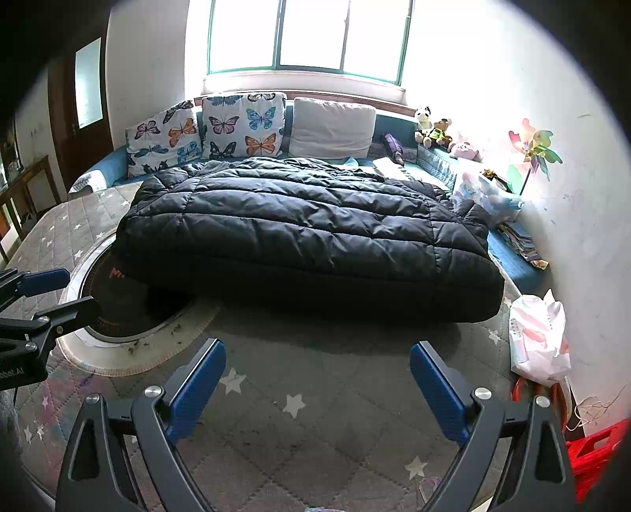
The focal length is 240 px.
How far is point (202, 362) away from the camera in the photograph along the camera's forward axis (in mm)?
88

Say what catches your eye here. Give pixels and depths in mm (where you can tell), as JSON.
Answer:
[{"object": "grey star-patterned mat", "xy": [316, 394], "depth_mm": 192}, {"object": "white plastic bag", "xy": [536, 339]}, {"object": "red crate", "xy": [596, 453]}]

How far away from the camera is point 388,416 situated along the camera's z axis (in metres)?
0.18

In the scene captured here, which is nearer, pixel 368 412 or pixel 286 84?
pixel 368 412

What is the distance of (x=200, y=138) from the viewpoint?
4.894 feet

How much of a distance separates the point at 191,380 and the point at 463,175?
5.505 feet

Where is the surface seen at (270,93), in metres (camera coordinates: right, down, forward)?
(-0.349, -1.318, 1.413)

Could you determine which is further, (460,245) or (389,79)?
(389,79)

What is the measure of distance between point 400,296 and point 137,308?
0.969 feet

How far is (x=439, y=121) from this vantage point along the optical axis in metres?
1.58

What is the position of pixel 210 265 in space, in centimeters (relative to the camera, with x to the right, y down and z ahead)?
(-9.8, -0.6, 20.8)

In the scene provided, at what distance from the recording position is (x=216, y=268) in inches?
8.23

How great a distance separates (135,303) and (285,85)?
253.7cm

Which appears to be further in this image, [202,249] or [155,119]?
[155,119]

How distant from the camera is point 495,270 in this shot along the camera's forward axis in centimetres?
20.4

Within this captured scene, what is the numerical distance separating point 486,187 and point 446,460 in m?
1.42

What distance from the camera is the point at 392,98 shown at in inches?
84.67

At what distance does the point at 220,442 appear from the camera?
149mm
